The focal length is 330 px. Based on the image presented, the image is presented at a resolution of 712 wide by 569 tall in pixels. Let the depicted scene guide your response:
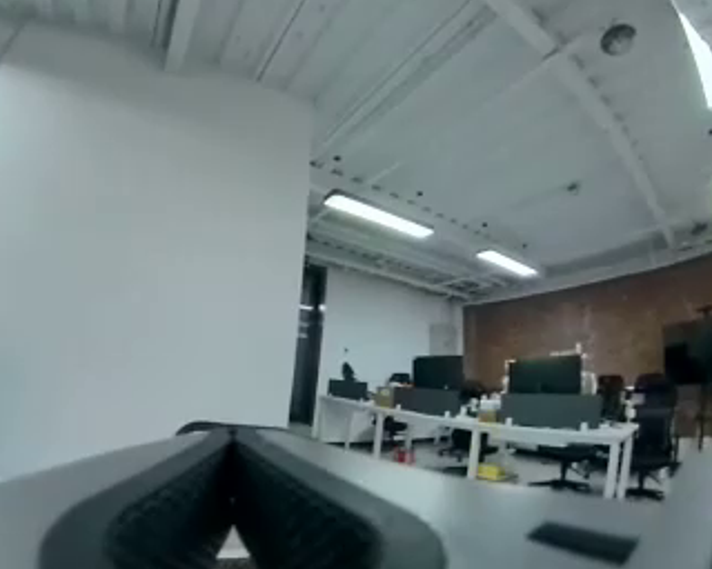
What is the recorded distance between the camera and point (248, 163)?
1.681 metres

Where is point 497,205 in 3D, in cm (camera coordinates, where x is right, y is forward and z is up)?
(148.6, 354.8, 78.9)

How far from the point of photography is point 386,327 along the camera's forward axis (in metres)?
5.052

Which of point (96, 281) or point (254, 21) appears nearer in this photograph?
point (96, 281)

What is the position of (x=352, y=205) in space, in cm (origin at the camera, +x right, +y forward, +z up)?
(-1.2, 266.0, 61.9)

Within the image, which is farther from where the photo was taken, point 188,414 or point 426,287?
point 426,287

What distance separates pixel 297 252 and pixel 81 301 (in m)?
1.110

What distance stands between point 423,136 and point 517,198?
1421 mm

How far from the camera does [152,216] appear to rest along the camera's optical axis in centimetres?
131.3

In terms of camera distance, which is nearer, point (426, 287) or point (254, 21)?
point (254, 21)

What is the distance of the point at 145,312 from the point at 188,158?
808 mm

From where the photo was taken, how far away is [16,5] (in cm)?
85.0

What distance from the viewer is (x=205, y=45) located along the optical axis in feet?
5.065

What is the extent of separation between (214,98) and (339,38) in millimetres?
781

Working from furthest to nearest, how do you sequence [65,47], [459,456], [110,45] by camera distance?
[459,456]
[110,45]
[65,47]

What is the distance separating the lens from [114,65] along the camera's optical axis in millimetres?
1256

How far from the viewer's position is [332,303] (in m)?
4.539

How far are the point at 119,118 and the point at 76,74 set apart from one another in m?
0.375

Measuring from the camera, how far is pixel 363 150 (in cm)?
264.6

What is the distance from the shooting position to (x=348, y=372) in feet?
14.465

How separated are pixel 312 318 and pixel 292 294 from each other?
9.176 ft

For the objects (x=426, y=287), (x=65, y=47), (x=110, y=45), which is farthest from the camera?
(x=426, y=287)

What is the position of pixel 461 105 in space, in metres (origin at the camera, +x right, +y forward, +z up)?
(0.763, 2.176, 1.170)
